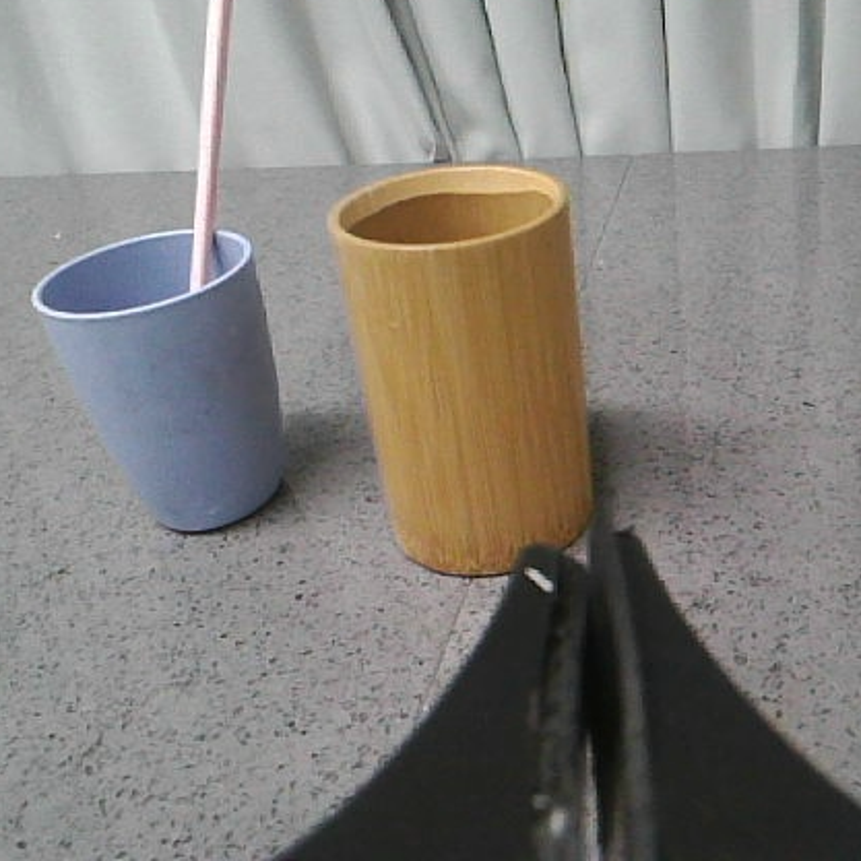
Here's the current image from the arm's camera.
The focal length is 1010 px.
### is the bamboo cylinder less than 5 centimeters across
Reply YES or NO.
NO

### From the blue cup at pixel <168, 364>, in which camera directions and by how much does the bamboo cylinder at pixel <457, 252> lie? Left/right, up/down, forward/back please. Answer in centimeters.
right by 10.8 centimeters, up by 3.6 centimeters, back by 4.6 centimeters

